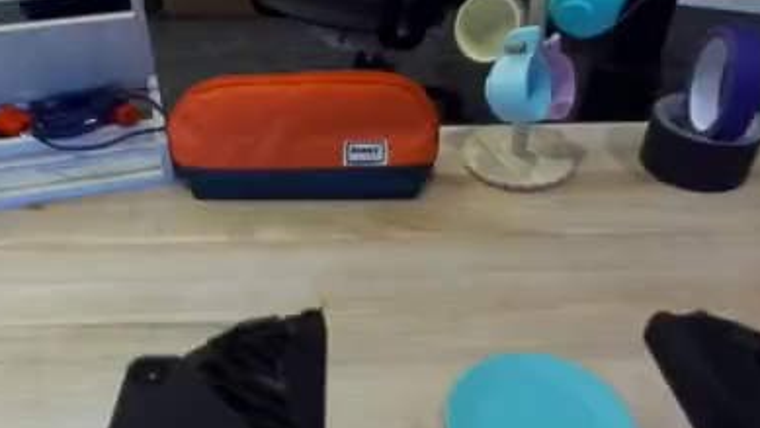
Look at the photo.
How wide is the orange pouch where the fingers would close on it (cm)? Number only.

10.6

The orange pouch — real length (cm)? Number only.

23.2

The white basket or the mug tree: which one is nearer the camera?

mug tree

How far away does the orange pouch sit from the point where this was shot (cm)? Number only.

59.5

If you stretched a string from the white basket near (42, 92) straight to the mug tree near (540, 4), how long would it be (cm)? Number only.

46.0

